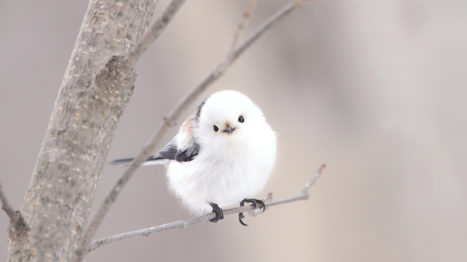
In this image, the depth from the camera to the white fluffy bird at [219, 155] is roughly 25.6 centimetres.
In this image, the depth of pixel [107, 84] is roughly 19.5 centimetres.
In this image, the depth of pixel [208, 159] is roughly 26.0 centimetres.
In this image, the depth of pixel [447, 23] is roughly 37.5 centimetres.
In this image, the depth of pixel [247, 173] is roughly 24.9 centimetres.
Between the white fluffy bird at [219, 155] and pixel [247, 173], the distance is 1.8 centimetres.
